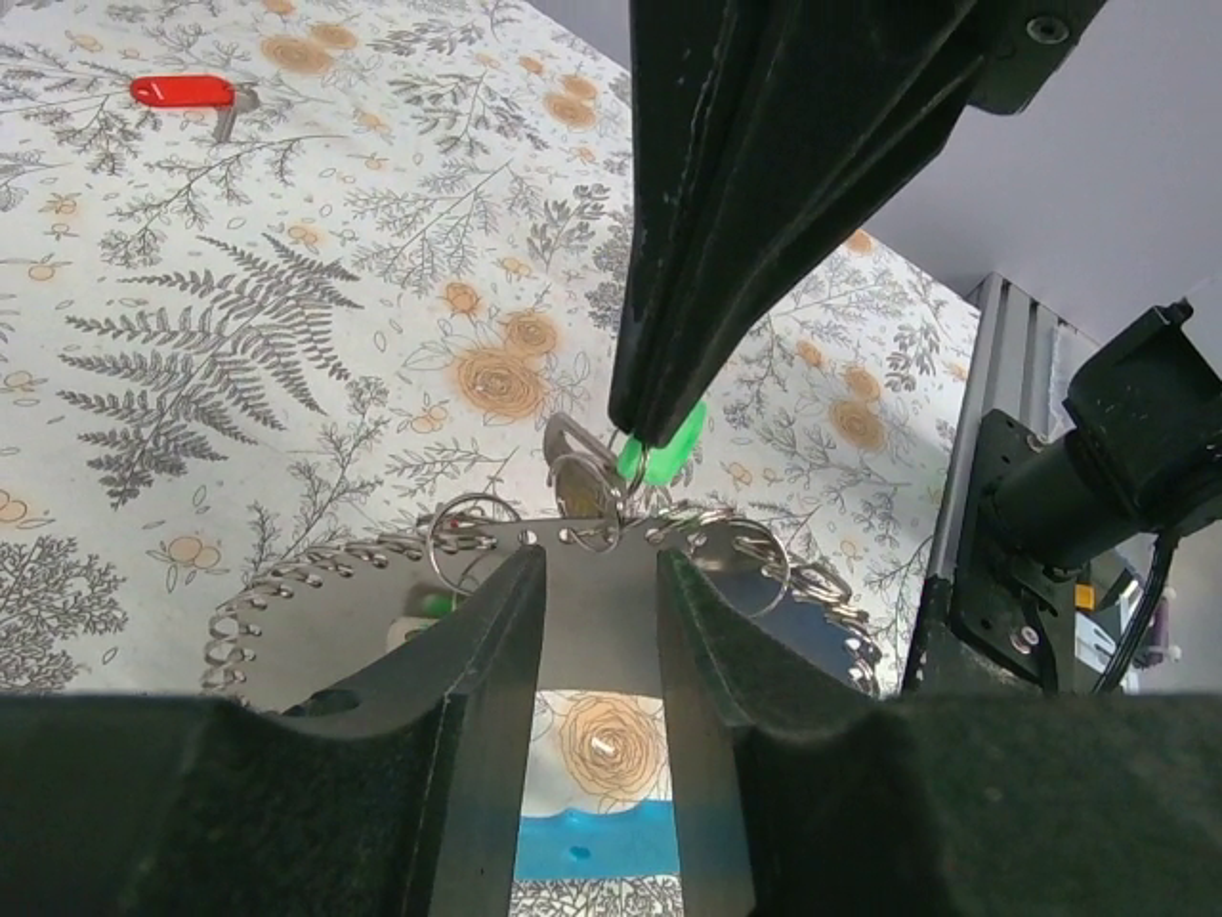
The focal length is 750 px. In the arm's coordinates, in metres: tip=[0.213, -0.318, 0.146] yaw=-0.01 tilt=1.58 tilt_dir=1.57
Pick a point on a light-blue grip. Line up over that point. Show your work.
Light-blue grip: at (569, 845)
Spot straight below the gripper: (596, 560)
Error right in the image ≈ 0.045 m (measured parallel to the ground, though from here the point appears left of the landing spot)
Error up in the image ≈ -0.020 m
Image right, in the arm's axes = (cos(yaw), sin(yaw)) = (cos(-0.01), sin(-0.01)) = (1.000, -0.010)
Image up, in the arm's axes = (-sin(yaw), cos(yaw)) = (0.010, 1.000)
Move = error right · image right + error up · image up = 0.045 · (1.000, -0.010) + (-0.020) · (0.010, 1.000) = (0.045, -0.020) m
New position = tip + move = (0.213, -0.318) + (0.045, -0.020) = (0.258, -0.338) m
Length of the move = √(0.045² + (-0.020)²) = 0.049 m
Lined up already (within 0.02 m)? 0.049 ≥ 0.02, so no
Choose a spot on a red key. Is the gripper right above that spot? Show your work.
Red key: at (201, 90)
Spot straight below the gripper: (596, 560)
Error right in the image ≈ -0.182 m
Error up in the image ≈ 0.320 m
Image right, in the arm's axes = (cos(yaw), sin(yaw)) = (cos(-0.01), sin(-0.01)) = (1.000, -0.010)
Image up, in the arm's axes = (-sin(yaw), cos(yaw)) = (0.010, 1.000)
Move = error right · image right + error up · image up = -0.182 · (1.000, -0.010) + 0.320 · (0.010, 1.000) = (-0.179, 0.322) m
New position = tip + move = (0.213, -0.318) + (-0.179, 0.322) = (0.034, 0.004) m
Length of the move = √((-0.179)² + 0.322²) = 0.368 m
Lined up (within 0.02 m)? 0.368 ≥ 0.02, so no
